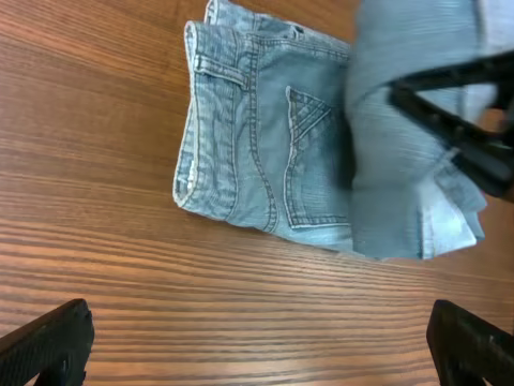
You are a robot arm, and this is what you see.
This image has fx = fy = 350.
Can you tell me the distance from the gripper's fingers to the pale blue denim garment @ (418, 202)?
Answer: About 148mm
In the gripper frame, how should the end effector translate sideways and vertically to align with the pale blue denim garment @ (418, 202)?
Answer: Right: 93mm; down: 23mm
